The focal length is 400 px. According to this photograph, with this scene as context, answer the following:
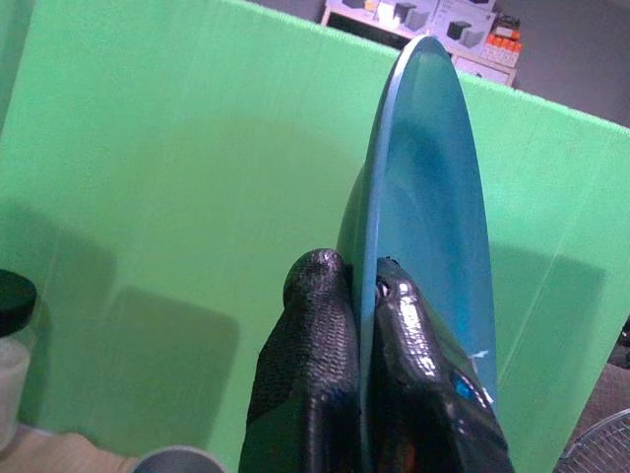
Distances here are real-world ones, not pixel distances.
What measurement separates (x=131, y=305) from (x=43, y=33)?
255 millimetres

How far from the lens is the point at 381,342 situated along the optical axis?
66 mm

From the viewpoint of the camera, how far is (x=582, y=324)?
1.220 ft

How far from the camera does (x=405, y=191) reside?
0.182 metres

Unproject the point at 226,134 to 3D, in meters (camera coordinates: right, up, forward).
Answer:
(-0.082, 0.093, 0.360)

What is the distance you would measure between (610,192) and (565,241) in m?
0.058

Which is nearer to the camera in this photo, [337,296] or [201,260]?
[337,296]

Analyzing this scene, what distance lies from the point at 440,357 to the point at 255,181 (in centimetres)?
32.0

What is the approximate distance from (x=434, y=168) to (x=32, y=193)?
0.367 m

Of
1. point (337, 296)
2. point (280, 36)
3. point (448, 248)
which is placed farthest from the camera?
point (280, 36)

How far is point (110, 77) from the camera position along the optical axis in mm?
354

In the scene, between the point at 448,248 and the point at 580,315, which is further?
the point at 580,315

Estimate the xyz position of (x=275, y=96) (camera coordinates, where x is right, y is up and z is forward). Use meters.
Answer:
(-0.038, 0.125, 0.353)

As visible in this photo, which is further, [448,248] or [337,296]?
[448,248]

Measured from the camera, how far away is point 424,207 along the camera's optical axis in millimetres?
197

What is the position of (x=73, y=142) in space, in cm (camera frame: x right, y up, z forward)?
(-22.3, 8.8, 36.4)

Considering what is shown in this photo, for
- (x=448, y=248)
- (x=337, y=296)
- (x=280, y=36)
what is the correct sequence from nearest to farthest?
1. (x=337, y=296)
2. (x=448, y=248)
3. (x=280, y=36)

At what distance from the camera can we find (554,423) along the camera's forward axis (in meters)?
0.390

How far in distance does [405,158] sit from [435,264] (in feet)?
0.205

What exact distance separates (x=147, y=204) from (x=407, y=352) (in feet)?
1.168

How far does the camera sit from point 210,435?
0.409 m

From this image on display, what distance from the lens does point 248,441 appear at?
59mm

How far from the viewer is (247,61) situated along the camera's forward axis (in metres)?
0.349
